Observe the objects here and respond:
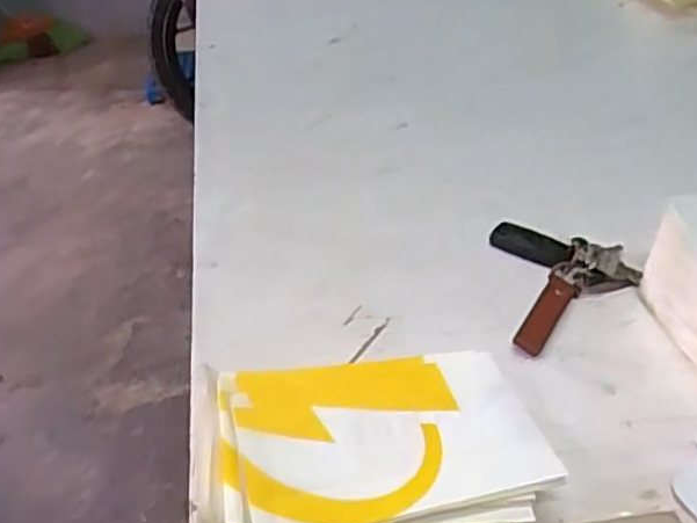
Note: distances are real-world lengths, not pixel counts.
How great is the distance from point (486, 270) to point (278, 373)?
8.16 inches

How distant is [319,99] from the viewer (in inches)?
48.03

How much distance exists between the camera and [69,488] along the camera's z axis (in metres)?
1.374

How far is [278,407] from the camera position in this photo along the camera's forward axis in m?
0.463

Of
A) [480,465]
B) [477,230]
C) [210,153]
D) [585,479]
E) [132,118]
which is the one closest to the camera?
[480,465]

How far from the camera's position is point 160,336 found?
1.652 metres

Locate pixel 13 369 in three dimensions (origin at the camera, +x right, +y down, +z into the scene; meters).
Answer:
(-0.750, 0.242, 1.647)

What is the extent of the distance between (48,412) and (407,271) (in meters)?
1.171

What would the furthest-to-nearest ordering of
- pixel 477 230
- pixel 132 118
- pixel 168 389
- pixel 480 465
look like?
pixel 132 118
pixel 168 389
pixel 477 230
pixel 480 465

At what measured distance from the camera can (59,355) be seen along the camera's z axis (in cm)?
163.1

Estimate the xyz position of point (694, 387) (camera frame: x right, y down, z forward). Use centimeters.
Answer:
(23.6, 8.6, 50.8)

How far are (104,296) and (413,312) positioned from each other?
1436mm

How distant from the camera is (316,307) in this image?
60.1cm

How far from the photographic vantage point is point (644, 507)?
1.441 feet

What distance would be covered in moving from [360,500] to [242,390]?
0.118 metres

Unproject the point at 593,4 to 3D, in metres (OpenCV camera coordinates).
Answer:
(0.337, -0.355, 1.029)

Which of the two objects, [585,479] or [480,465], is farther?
[585,479]

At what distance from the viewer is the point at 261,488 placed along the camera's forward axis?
1.365ft

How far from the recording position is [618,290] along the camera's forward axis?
58.4cm

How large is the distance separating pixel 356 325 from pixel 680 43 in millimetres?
581

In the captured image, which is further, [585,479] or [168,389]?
[168,389]

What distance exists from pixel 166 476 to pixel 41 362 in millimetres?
480

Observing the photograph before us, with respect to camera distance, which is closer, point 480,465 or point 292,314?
point 480,465
